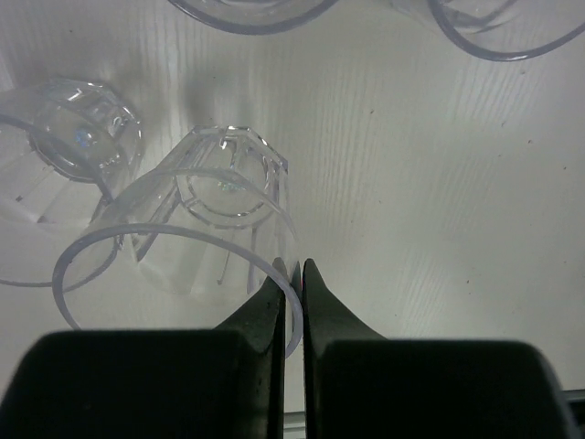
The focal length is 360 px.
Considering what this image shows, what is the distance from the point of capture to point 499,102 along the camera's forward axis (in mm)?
238

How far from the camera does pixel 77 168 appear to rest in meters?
0.225

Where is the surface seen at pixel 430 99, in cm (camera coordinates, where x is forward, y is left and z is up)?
(23.1, -8.6, 7.9)

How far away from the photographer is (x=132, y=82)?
0.205m

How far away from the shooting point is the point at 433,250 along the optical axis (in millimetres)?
305

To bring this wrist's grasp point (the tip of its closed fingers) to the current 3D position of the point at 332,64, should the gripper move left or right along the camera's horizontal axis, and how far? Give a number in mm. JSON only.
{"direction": "right", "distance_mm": 22}

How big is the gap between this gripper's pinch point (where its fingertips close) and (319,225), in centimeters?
13.0

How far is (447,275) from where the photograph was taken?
0.325 m

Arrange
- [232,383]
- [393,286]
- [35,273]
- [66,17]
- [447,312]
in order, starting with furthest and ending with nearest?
[447,312] → [393,286] → [35,273] → [66,17] → [232,383]

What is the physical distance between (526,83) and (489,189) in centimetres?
7.9

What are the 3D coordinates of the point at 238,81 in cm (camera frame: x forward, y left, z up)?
(21.1, 3.5, 8.2)

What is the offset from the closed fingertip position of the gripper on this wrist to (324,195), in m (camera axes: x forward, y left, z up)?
(0.113, -0.022, 0.037)

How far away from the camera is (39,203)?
239mm

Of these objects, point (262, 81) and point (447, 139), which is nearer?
point (262, 81)

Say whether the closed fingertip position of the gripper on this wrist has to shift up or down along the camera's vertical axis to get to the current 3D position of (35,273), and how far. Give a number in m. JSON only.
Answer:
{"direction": "down", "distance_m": 0.022}

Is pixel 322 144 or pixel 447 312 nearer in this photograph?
pixel 322 144

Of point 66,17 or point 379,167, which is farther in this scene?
point 379,167

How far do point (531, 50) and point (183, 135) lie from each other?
8.82 inches

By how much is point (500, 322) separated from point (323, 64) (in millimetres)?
327

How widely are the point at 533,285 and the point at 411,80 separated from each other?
25.3 cm

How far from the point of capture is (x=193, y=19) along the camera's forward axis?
0.190 meters

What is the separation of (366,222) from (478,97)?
11.5cm

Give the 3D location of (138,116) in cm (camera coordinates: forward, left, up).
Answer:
(21.5, 9.6, 6.3)

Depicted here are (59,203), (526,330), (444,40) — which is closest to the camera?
(444,40)

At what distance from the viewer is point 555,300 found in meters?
0.365

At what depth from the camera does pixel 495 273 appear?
0.331 metres

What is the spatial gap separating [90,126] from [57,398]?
217 millimetres
